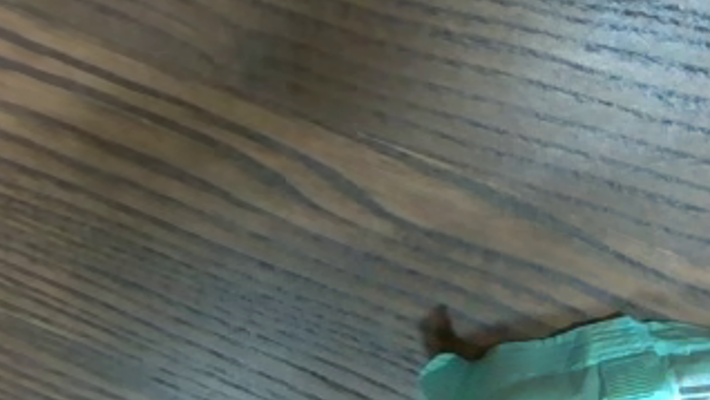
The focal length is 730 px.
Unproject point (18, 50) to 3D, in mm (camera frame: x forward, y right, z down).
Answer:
(163, -75, -33)

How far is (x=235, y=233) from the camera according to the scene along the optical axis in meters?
0.166

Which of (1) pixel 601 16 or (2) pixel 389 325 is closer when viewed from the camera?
(1) pixel 601 16

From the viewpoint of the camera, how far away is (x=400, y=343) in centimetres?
16.7

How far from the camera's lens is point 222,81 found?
0.158 metres

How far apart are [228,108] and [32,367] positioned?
8.5cm

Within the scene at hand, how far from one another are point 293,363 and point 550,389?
60mm

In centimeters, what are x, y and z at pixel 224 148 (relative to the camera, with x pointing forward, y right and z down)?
(16.2, -2.9, -1.1)

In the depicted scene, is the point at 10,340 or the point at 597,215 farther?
the point at 10,340

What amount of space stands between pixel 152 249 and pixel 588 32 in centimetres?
10.7

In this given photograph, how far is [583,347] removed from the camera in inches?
6.16

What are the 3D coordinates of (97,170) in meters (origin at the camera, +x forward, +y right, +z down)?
(0.166, -0.059, -0.006)

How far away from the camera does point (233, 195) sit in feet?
0.538

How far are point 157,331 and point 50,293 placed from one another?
0.028 meters

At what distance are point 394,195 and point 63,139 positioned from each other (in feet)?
0.250

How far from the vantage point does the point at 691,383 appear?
0.143 meters

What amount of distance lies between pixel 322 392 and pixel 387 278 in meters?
0.033

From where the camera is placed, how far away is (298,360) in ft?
0.561

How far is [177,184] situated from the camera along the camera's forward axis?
6.50 inches

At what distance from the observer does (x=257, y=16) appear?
154 mm
